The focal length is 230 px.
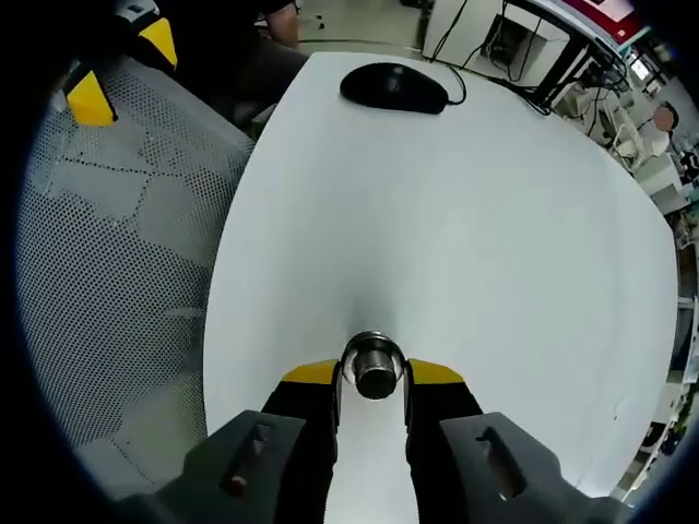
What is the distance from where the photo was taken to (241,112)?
0.616m

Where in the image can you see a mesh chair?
[109, 273]

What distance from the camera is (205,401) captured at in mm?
147

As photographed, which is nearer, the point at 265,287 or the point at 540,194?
the point at 265,287

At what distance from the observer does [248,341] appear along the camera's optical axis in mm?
159

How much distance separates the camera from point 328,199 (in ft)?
0.594

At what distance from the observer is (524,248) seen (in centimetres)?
17.6

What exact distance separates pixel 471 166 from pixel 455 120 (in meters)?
0.062

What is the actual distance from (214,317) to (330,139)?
19.0cm

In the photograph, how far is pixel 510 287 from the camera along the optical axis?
0.556ft

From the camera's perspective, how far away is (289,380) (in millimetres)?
80

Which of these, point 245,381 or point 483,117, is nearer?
point 245,381

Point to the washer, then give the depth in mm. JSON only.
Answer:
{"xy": [374, 368], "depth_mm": 95}

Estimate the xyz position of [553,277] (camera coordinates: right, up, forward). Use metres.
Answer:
(0.183, -0.018, 0.172)

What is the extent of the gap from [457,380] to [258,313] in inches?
5.80

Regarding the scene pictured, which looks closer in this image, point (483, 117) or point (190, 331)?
point (190, 331)

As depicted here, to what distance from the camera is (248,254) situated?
172mm

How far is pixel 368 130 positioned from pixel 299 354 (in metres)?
0.204

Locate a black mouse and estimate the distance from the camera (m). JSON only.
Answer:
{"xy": [393, 87], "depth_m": 0.181}

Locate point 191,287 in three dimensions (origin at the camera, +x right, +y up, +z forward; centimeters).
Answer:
(-16.7, -2.7, 17.5)
